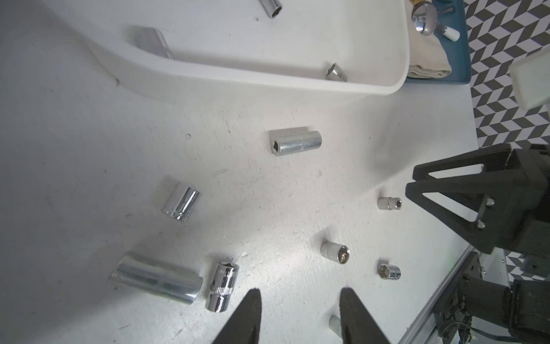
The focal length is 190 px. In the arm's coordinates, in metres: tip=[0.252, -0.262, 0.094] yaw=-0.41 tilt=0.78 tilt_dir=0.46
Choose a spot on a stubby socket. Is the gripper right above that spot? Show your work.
Stubby socket: at (222, 285)
Where the gripper would land: (238, 255)
Offset right in the picture ≈ -0.016 m
Offset up in the picture ≈ -0.015 m
Picture right, in the arm's axes = (cos(yaw), sin(yaw)) = (cos(-0.41), sin(-0.41)) = (0.917, -0.399)
Picture up, in the arm's axes = (-sin(yaw), cos(yaw)) = (0.399, 0.917)
Move = offset right × picture right + offset up × picture up = -0.016 × (0.917, -0.399) + (-0.015) × (0.399, 0.917) = (-0.021, -0.007) m
New position = tip + move = (0.252, -0.262) + (-0.021, -0.007) = (0.231, -0.269) m
Distance to move = √((-0.021)² + (-0.007)²) = 0.022 m
Lined up (within 0.02 m)? 0.022 ≥ 0.02, so no
